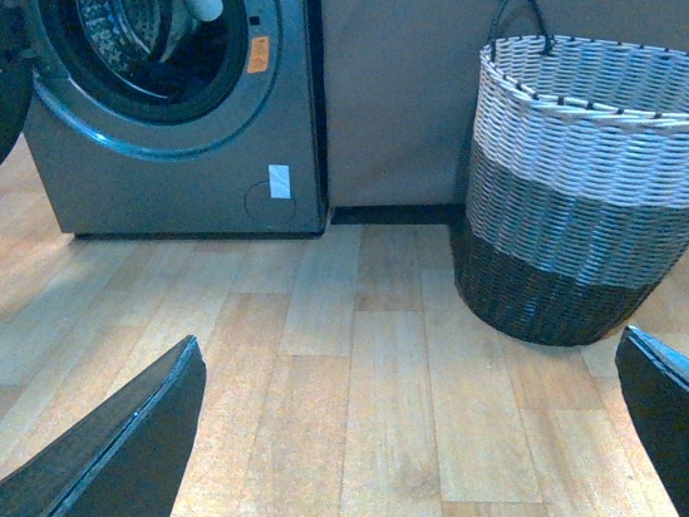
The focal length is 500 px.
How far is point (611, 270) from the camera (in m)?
0.74
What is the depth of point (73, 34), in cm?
90.9
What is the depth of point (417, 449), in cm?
68.9
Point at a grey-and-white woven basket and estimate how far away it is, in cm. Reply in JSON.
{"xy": [613, 147], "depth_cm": 65.3}
